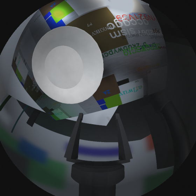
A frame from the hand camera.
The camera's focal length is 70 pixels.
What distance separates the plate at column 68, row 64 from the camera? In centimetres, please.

Maybe 13.4 cm.

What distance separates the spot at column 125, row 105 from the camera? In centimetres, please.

Maybe 141.0 cm.

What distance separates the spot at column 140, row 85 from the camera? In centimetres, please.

Maybe 16.2 cm.

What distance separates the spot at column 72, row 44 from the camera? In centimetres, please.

Maybe 10.1 cm.

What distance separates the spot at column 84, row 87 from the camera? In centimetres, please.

Maybe 16.6 cm.

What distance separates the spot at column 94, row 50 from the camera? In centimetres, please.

Maybe 10.3 cm.

